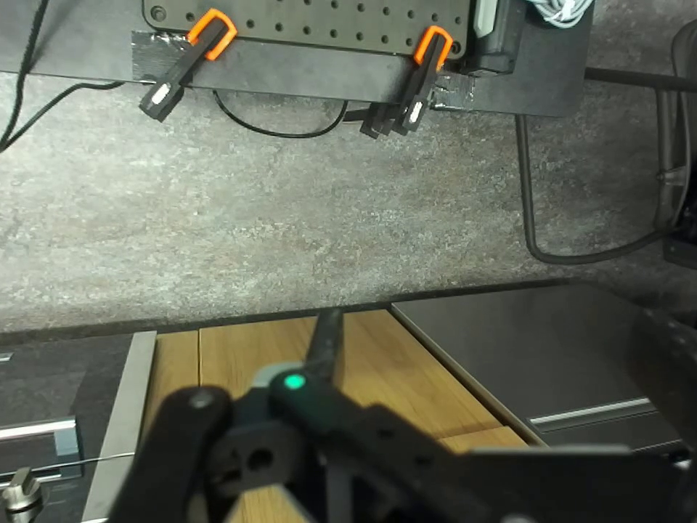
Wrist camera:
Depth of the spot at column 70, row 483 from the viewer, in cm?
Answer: The camera is 71.6 cm from the spot at column 70, row 483.
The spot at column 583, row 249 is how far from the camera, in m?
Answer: Approximately 1.597 m.
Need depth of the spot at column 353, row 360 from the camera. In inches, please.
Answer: Roughly 42.4 in from the viewpoint.
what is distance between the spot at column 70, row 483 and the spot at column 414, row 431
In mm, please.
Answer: About 771 mm, straight-line.
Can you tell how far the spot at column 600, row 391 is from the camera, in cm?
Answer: 87.2 cm, roughly.
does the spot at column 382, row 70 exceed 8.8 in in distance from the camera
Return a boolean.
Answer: true
